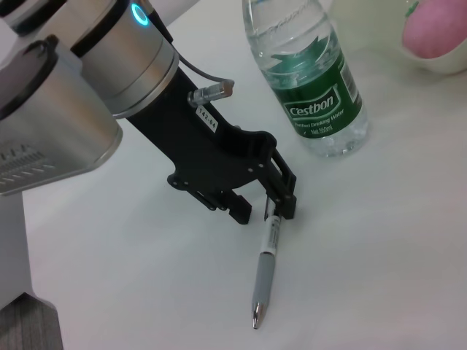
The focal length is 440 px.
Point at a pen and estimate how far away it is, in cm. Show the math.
Position in the image: (264, 272)
Edges: (258, 262), (275, 264)
Size in pixels = √((275 − 258)² + (264 − 262)²) = 17 px
Physical size ≈ 1.3 cm
Distance = focal length × physical size ÷ size in pixels = 440 × 1.3 ÷ 17 = 33.6 cm
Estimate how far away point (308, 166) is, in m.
0.384
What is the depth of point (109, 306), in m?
0.391
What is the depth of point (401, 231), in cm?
29.7
